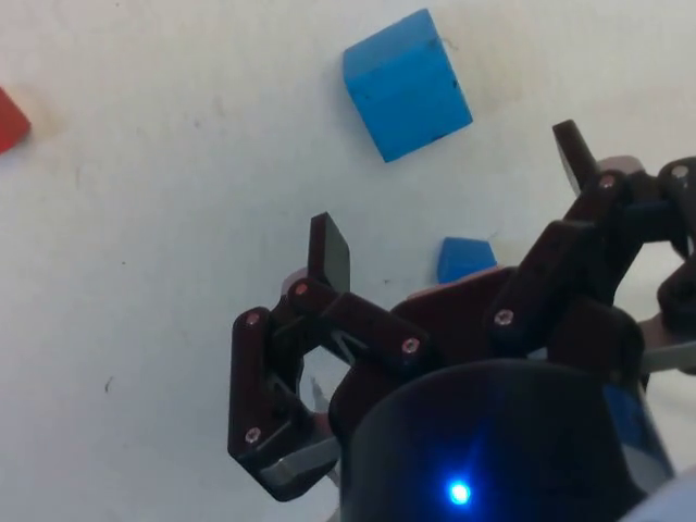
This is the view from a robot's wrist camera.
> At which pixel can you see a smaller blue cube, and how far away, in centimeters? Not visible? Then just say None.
(467, 260), 41 centimeters
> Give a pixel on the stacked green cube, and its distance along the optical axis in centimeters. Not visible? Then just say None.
None
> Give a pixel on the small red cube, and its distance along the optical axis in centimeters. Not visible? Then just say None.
(9, 119), 36 centimeters
